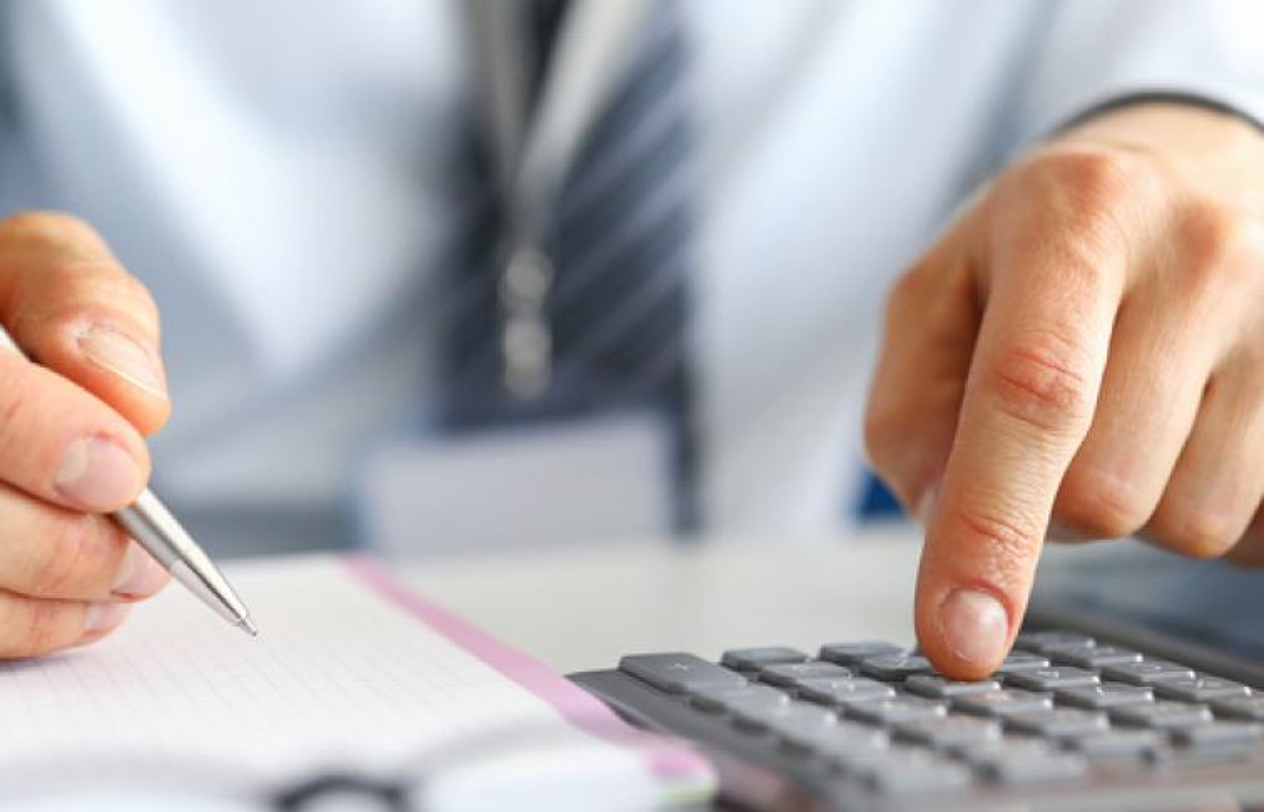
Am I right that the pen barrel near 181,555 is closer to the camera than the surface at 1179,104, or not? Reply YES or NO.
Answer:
YES.
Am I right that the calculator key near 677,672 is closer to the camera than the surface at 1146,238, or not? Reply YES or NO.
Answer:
YES.
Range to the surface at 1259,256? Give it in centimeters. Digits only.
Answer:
40.8
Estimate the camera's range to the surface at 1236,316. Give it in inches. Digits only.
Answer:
15.9
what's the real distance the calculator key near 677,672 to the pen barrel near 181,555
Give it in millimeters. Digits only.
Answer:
87
